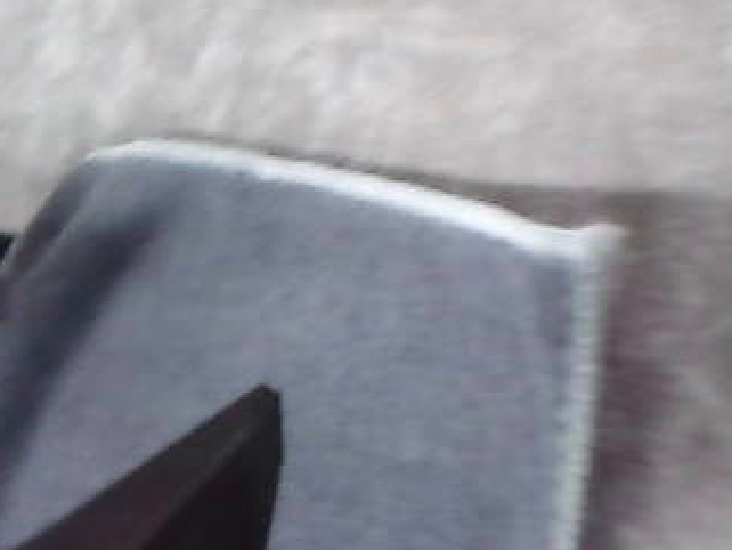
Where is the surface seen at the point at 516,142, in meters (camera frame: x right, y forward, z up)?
(0.030, 0.205, 0.027)

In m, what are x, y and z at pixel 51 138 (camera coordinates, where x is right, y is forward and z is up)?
(-0.106, 0.370, 0.048)

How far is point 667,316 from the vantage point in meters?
0.171

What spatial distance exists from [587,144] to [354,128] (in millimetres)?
71

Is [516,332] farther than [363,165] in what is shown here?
No

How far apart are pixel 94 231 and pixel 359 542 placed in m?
0.139

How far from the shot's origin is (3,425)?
0.325 meters

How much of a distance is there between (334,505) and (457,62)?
0.320 feet

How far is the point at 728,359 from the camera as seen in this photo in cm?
16.1

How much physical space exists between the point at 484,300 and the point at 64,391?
159 mm

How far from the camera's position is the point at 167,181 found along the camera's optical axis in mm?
296

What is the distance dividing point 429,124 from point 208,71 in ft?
0.328

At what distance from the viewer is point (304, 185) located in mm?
256

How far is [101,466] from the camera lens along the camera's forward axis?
0.297m

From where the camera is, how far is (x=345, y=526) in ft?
0.724

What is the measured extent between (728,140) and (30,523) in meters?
0.235

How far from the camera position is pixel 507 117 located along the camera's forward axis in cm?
20.8

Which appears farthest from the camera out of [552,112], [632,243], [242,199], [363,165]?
[242,199]

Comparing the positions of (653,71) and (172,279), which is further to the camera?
(172,279)

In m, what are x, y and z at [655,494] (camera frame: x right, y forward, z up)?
(0.047, 0.167, -0.036)

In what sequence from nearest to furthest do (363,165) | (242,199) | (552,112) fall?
1. (552,112)
2. (363,165)
3. (242,199)

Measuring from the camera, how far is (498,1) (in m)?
0.217

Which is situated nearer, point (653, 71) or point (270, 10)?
point (653, 71)
